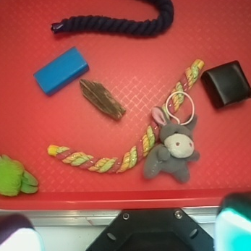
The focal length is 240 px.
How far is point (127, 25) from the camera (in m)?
0.28
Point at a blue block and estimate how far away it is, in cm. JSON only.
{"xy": [60, 69], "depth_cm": 27.9}
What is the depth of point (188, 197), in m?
0.27
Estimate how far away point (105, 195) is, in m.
0.28
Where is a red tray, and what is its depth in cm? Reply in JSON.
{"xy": [129, 199], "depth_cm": 27.3}
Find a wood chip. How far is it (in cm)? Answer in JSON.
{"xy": [103, 98], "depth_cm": 27.7}
